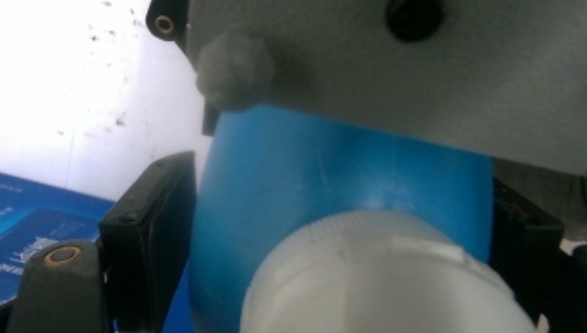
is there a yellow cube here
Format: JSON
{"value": false}
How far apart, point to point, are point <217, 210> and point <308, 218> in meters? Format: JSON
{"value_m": 0.020}
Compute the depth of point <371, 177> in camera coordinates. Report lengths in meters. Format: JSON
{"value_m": 0.071}
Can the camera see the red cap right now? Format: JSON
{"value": false}
